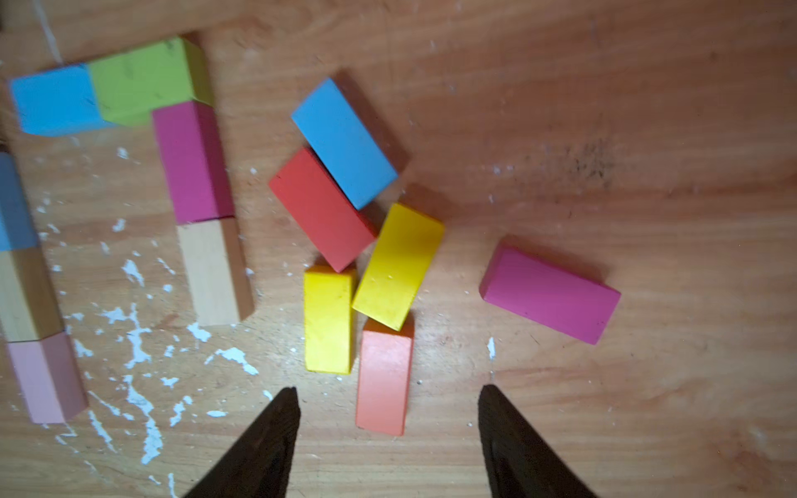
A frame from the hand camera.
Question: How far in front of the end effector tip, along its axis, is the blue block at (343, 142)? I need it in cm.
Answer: 9.1 cm.

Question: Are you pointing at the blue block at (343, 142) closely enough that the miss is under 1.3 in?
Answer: Nope.

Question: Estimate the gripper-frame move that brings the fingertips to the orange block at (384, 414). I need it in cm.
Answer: 0.4 cm left, 7.3 cm down, 4.5 cm forward.

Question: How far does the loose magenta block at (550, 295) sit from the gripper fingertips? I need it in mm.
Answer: 98 mm.

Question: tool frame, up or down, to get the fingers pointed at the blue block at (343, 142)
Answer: Up.

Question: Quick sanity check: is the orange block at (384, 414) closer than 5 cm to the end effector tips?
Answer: Nope.

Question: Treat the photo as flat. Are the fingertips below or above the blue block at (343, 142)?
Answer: Below.

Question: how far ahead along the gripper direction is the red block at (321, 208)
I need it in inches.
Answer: 3.2 in.

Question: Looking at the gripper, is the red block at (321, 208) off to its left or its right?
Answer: Left.

